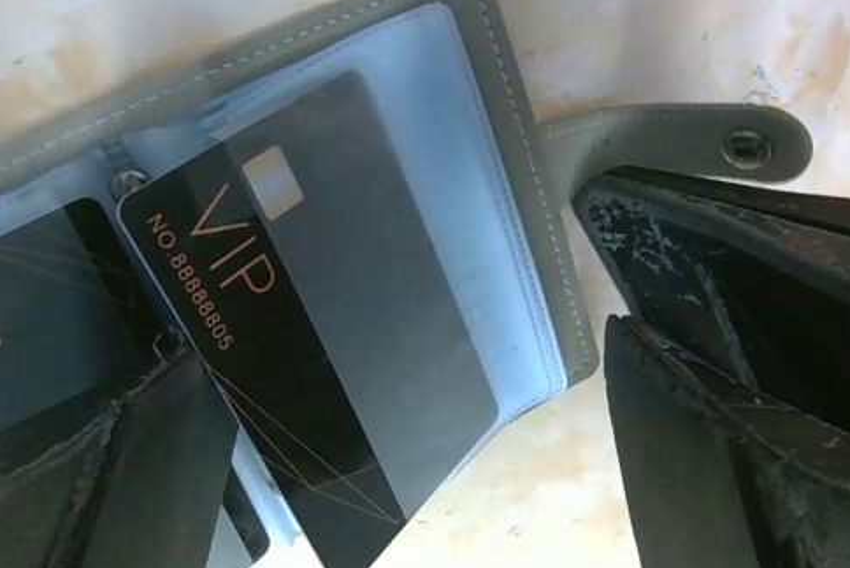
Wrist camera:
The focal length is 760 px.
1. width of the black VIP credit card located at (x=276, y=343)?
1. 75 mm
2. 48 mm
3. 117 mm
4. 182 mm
2
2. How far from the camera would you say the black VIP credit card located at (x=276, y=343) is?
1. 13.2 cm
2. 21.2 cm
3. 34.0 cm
1
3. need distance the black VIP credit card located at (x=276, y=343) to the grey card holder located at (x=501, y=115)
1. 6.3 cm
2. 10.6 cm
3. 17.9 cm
1
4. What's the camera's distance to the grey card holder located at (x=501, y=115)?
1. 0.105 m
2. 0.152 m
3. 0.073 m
2
